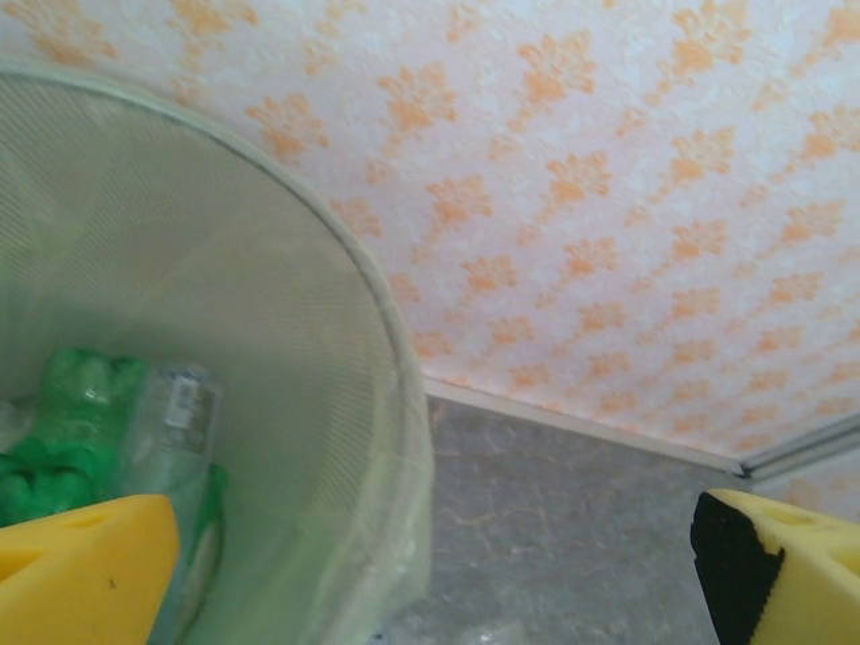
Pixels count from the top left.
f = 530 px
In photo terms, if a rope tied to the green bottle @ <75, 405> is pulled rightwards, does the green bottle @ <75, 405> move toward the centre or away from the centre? toward the centre
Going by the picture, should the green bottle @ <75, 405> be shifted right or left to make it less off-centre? right
